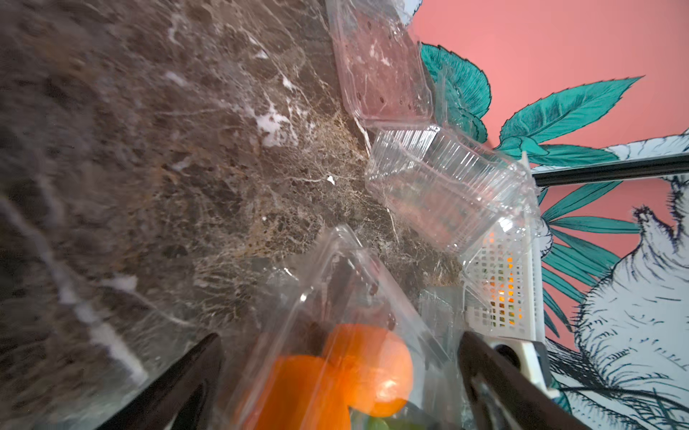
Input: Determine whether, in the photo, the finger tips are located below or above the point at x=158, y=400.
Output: above
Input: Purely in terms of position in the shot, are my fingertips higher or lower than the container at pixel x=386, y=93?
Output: lower
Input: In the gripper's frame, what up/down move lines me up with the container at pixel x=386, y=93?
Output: 7.3 centimeters up
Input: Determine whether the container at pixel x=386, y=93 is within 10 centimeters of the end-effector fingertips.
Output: no
